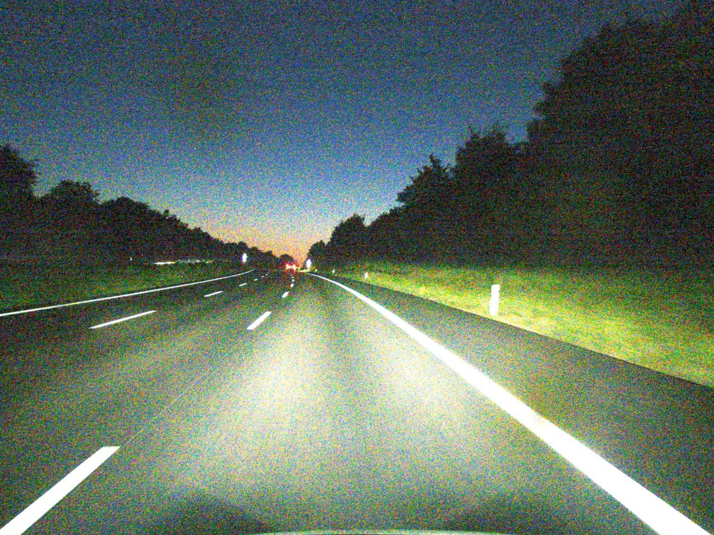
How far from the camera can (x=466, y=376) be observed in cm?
1007

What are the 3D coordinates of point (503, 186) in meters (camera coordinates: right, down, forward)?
(8.57, -4.54, 42.20)

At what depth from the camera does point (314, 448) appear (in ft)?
20.0

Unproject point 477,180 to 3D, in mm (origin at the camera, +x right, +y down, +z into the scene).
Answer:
(8660, -5956, 51910)

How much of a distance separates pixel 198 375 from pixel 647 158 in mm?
18300

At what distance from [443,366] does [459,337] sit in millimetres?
4477

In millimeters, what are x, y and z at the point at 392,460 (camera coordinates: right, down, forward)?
(278, 1459, 5726)

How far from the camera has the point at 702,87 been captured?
77.3 feet

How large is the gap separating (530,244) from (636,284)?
12.5 m

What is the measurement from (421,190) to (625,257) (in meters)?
54.1

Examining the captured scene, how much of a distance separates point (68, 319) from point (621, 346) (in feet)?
47.1

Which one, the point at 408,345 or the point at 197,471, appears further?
the point at 408,345

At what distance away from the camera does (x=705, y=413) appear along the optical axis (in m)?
7.67

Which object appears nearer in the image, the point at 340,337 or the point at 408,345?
the point at 408,345

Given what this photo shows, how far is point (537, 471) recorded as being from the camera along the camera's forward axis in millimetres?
5702

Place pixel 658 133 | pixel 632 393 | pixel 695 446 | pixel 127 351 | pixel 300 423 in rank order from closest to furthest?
1. pixel 695 446
2. pixel 300 423
3. pixel 632 393
4. pixel 127 351
5. pixel 658 133

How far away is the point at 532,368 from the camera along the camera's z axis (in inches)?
432

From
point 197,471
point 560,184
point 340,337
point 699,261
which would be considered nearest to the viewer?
point 197,471

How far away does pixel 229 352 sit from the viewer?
1272 cm

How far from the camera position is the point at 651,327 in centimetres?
1479

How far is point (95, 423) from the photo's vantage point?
6.93m

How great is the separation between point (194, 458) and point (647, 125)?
2138 cm

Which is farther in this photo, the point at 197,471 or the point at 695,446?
the point at 695,446
